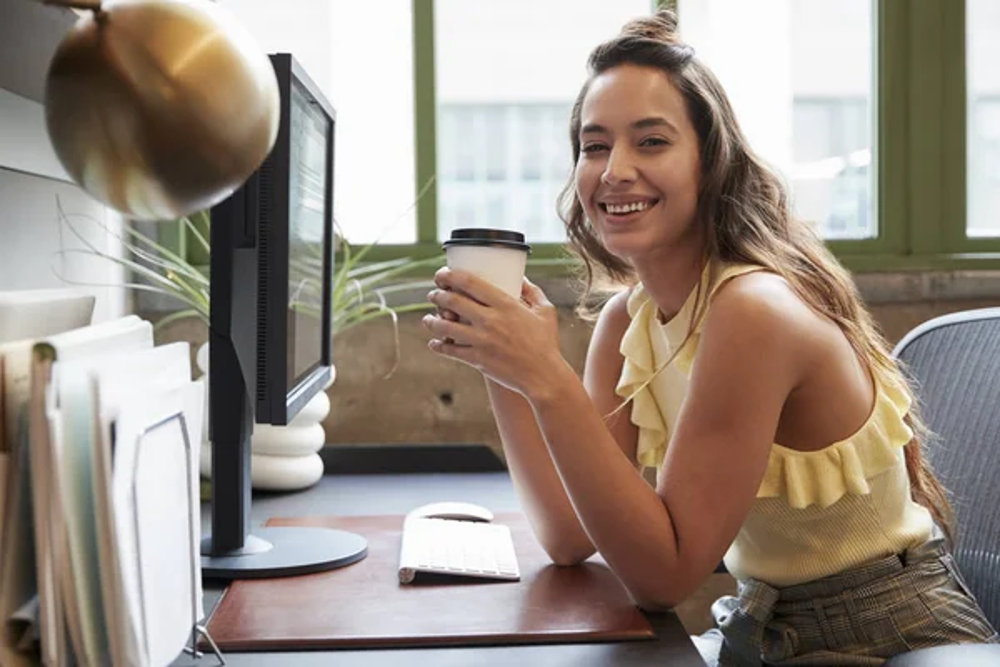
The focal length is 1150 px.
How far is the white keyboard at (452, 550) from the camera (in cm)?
132.0
